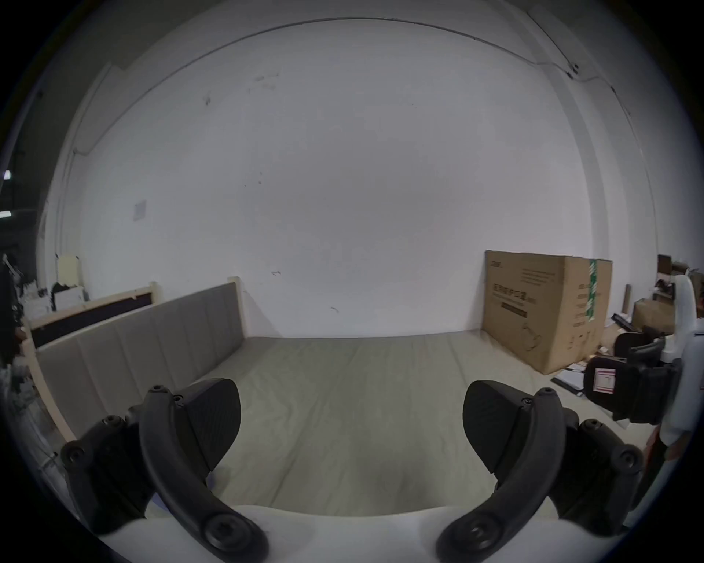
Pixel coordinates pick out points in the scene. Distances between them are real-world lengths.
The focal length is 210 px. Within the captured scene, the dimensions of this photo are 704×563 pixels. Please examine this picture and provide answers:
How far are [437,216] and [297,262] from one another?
829 millimetres

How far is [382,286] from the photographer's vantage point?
3.742 ft

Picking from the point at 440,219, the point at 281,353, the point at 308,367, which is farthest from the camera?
the point at 440,219

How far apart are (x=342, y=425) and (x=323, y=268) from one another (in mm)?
804

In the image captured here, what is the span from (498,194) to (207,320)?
178.6 cm

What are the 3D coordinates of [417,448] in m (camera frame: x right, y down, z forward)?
(0.165, 0.423, 0.404)

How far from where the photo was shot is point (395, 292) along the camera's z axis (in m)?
1.143

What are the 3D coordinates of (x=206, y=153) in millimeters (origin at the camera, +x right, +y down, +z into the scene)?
(-1004, -893, 1026)

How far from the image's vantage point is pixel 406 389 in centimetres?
66.9

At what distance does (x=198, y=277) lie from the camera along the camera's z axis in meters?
1.156

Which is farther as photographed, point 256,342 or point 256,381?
point 256,342

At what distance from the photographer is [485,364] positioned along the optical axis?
0.744m

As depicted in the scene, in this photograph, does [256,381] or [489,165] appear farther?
[489,165]

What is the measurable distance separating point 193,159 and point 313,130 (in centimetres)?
90.1

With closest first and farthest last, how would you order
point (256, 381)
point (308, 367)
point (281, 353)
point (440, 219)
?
point (256, 381) < point (308, 367) < point (281, 353) < point (440, 219)

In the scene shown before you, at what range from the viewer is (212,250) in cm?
112.9

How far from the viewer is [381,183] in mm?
1058

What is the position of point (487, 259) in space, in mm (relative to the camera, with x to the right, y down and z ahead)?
(821, -139, 1096)

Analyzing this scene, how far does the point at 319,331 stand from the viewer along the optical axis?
118.8 centimetres

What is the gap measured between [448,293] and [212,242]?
58.68 inches

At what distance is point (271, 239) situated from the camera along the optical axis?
1116mm

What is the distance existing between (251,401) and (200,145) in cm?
164.0

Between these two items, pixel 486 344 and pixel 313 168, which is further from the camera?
pixel 313 168
